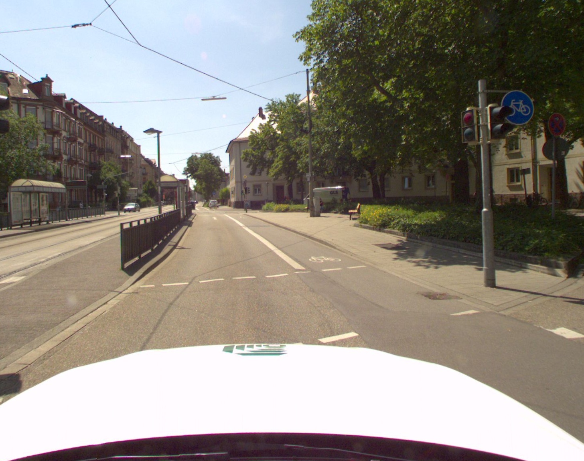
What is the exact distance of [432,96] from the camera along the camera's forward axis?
37.0 ft

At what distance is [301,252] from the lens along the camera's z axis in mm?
11425

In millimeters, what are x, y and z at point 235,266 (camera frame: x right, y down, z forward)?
(-1382, 824, 9073)

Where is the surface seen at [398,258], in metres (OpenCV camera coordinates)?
(2.55, 0.67, 10.13)

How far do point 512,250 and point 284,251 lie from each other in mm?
5644

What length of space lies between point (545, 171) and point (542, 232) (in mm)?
31649

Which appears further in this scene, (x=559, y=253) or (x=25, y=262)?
(x=25, y=262)

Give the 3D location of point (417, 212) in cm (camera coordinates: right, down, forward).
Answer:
(536, -84, 1777)

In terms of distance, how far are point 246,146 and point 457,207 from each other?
44.6m

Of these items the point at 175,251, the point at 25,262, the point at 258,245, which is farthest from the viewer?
the point at 258,245

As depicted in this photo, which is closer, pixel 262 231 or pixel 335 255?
pixel 335 255

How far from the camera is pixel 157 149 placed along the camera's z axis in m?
13.6

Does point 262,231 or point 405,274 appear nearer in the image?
point 405,274

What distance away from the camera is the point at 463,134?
7060 millimetres

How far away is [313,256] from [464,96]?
6.86 metres

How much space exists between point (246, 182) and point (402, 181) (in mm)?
20536

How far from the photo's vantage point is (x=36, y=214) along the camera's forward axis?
79.0 feet

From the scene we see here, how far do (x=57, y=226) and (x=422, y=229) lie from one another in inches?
845

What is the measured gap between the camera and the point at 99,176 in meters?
65.8

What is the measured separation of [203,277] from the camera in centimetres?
777

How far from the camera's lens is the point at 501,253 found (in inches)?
371

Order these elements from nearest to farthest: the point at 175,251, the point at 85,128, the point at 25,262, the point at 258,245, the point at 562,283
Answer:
the point at 562,283
the point at 25,262
the point at 175,251
the point at 258,245
the point at 85,128

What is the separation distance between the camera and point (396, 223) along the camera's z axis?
48.6ft
